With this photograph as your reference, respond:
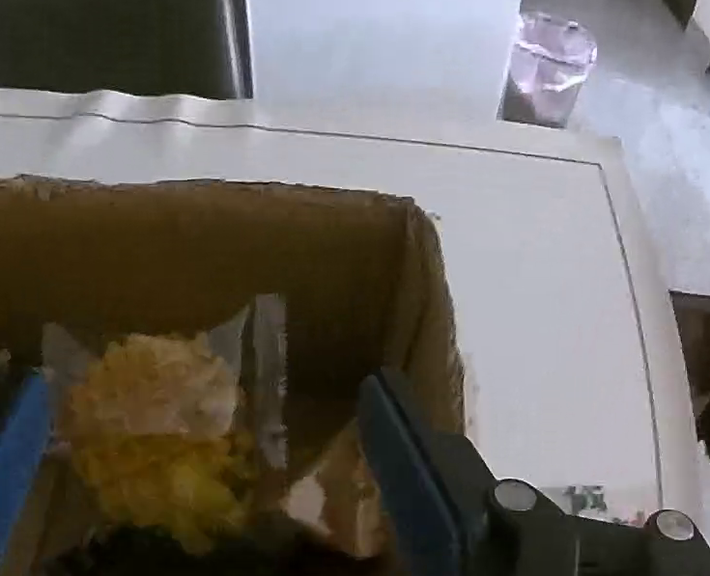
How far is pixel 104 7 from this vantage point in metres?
0.447

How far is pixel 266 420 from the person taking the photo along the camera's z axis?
235 millimetres

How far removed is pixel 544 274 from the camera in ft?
1.260

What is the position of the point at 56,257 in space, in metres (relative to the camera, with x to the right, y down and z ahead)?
(-0.119, -0.011, 0.218)

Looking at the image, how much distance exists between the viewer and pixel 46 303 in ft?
0.803

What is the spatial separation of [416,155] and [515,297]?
13.8cm

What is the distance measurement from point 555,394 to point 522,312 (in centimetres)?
5.8

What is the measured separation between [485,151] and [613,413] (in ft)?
0.725

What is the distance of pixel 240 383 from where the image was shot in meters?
0.240

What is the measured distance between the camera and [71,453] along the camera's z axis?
254 millimetres

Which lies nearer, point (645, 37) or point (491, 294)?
point (491, 294)

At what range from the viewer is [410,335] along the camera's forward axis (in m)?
0.217

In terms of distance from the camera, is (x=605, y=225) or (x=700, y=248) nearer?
(x=605, y=225)

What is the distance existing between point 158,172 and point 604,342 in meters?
0.331

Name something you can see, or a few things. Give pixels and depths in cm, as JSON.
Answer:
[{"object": "waffle packet", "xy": [167, 422], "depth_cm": 22.8}, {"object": "table", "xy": [525, 229], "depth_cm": 40.5}, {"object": "open cardboard box", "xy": [157, 267], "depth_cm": 22.3}, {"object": "small tan wrapper", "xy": [341, 494], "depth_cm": 24.3}]

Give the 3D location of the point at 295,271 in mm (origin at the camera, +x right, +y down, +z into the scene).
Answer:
(-22, -6, 223)

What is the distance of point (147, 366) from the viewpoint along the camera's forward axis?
235 mm
